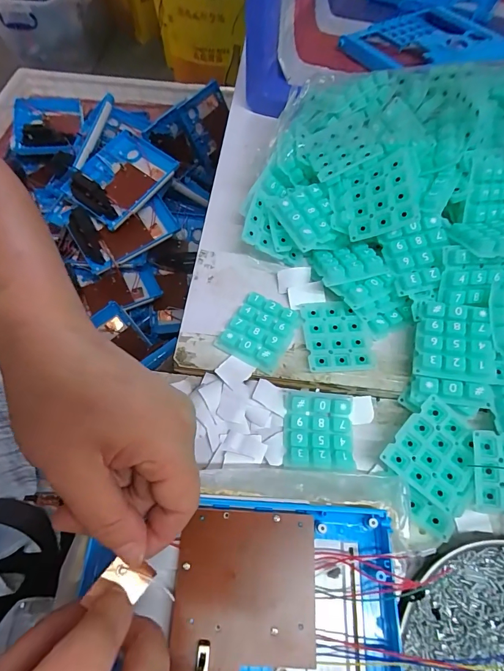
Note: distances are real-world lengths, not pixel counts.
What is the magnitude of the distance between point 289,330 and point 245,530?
142 mm

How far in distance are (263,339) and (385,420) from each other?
4.30 inches

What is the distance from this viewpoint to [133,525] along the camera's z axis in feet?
0.568

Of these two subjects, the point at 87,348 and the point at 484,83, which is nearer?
the point at 87,348

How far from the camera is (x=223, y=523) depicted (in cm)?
20.9

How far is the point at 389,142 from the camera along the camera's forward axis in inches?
11.44

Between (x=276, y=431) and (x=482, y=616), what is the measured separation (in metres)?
0.159

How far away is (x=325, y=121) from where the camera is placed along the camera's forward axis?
32.9cm

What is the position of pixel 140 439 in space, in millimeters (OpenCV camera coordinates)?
(-48, 45, 162)

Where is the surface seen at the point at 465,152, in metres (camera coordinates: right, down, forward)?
(0.161, -0.138, 0.280)

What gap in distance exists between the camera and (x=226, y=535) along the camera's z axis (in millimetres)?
206

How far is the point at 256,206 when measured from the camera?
1.023 ft

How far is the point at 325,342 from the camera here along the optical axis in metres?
0.283

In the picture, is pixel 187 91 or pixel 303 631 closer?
pixel 303 631

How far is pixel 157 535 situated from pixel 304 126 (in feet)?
1.102

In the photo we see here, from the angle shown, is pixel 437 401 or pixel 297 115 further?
pixel 297 115

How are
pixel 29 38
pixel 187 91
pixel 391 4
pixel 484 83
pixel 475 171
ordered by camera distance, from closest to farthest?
pixel 475 171
pixel 484 83
pixel 391 4
pixel 187 91
pixel 29 38

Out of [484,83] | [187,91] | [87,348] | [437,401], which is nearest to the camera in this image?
[87,348]

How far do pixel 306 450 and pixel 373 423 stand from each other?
5.8 centimetres

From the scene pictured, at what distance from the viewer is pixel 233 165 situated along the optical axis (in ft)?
1.302

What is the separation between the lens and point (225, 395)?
0.273 m

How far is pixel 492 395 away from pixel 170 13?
1.437 m

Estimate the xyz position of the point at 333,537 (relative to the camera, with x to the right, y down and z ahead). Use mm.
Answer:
(47, 116, 213)
